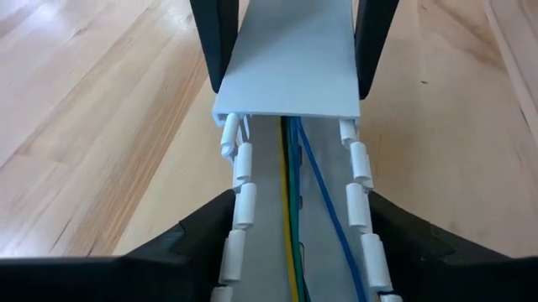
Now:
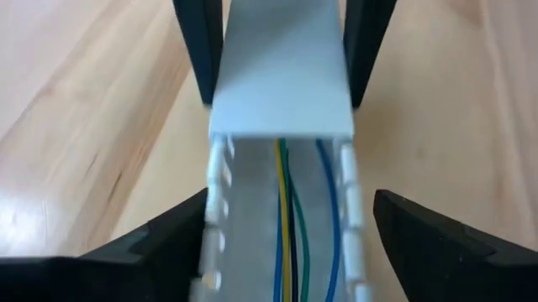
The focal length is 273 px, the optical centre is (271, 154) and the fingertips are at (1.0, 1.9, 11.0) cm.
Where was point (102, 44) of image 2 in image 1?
[92, 95]
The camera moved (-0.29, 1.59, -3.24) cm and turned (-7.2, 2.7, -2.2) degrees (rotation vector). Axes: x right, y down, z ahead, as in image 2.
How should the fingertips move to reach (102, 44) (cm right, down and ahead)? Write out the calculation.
Same point in image 1: (92, 95)
Lens distortion: small
Corrected for the turn = (92, 95) rotated by (7.2, -2.7, 2.2) degrees = (69, 47)
Shift in x = 69 - 102 = -33 px
Pixels from centre = 69 - 271 = -202 px
Depth = (focal length × move right - pixels from centre × move ahead) / shift = (273 × (-0.29) - (-202) × (-3.24)) / (-33) = (-79.17 - 654.48) / (-33) = -733.65 / (-33) = 22.2 cm
Right of the camera ≈ -13.9 cm
Down from the camera ≈ -9.0 cm
From the fingertips = (right, down, depth) - fingertips = (-13.9, -9.0, 22.2) - (1.0, 1.9, 11.0) = (-14.9, -10.9, 11.2) cm
Would closing now pinch that exact spot? no
